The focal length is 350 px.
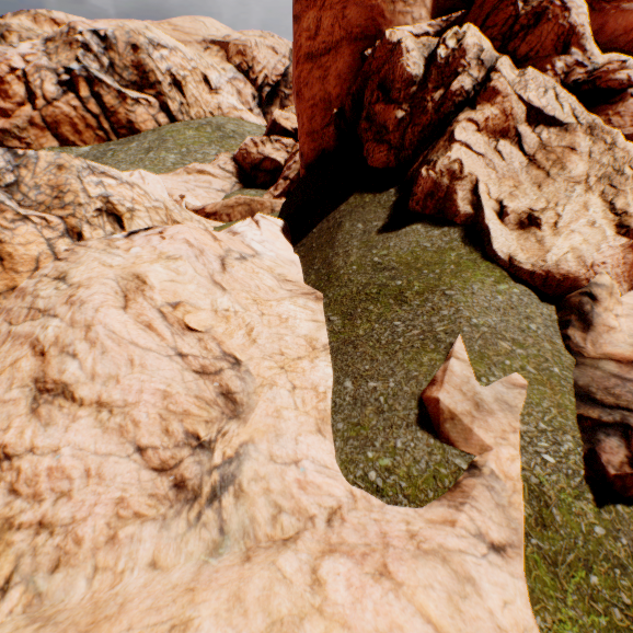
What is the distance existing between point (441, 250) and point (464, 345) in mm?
1844

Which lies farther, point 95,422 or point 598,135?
point 598,135

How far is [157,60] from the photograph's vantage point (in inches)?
2028

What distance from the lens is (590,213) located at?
15.9 ft

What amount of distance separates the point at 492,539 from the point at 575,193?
197 inches

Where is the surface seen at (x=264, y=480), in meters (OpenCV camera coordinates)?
(-0.45, 1.42, 2.99)

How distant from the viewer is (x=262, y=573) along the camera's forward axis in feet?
7.16

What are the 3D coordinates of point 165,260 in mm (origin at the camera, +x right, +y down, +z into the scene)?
(-1901, -704, 4417)

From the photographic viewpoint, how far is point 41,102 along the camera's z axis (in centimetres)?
4547

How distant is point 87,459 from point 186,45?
86.1m

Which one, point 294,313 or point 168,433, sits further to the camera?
point 294,313

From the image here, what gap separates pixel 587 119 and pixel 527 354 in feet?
17.9

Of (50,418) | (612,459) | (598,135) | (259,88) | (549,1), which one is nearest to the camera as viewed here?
(612,459)

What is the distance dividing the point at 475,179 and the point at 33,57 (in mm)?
64567

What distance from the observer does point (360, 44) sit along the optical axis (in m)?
8.32

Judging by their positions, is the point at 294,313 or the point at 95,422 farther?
the point at 294,313

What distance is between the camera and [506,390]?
3385 millimetres

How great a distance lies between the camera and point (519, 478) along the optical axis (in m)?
2.88

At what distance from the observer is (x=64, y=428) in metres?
3.02

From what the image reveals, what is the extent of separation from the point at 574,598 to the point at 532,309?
8.98 feet

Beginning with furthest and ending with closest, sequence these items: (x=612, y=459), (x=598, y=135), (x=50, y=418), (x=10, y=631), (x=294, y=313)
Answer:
(x=598, y=135), (x=294, y=313), (x=50, y=418), (x=612, y=459), (x=10, y=631)

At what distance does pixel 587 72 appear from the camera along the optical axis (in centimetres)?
695

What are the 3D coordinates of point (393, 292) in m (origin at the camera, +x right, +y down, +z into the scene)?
(1.03, -0.31, 4.70)
